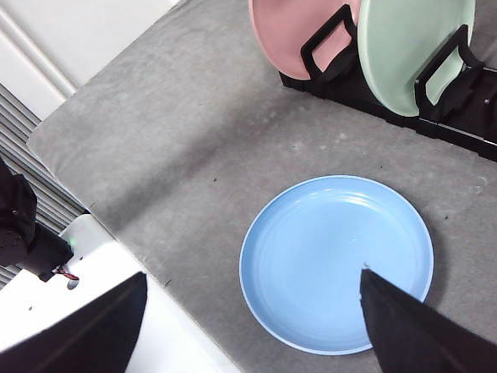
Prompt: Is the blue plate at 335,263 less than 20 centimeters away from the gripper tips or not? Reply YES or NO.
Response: NO

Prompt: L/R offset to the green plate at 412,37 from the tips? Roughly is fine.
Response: 18 centimeters right.

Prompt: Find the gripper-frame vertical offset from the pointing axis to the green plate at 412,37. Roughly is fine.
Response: 8 centimeters up.

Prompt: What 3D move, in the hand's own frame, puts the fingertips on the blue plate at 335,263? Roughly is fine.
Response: 9 centimeters right, 15 centimeters down and 25 centimeters forward.

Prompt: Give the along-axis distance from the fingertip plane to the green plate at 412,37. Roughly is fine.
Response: 37 centimeters forward.

